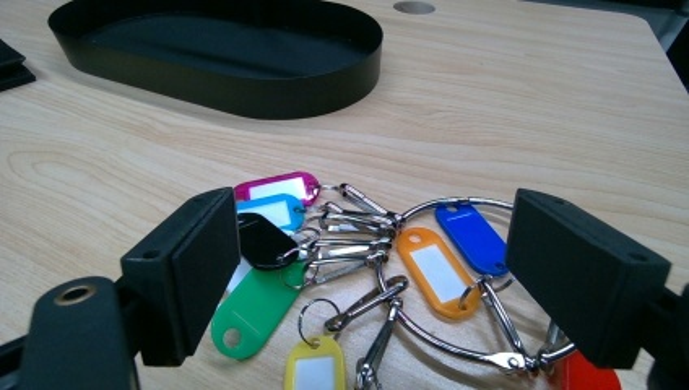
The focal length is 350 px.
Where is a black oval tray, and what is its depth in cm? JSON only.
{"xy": [267, 60], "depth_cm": 30.4}
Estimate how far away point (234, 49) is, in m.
0.320
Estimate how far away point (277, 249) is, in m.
0.143
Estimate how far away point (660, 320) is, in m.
0.061
